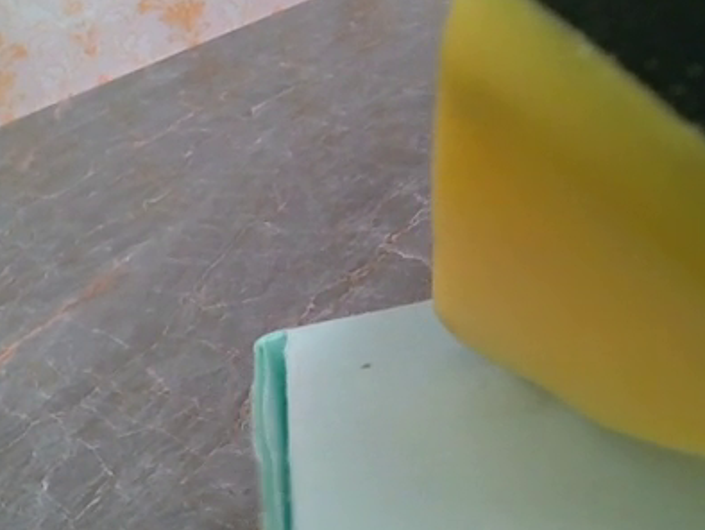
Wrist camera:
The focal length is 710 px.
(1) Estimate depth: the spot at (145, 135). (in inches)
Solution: 15.8 in
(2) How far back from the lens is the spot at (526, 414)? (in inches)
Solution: 2.7 in
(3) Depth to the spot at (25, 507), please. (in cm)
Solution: 19.5 cm
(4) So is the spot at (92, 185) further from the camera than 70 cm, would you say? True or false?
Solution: false
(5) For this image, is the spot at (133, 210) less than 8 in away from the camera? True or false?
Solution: false
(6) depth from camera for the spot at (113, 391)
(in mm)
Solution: 229 mm
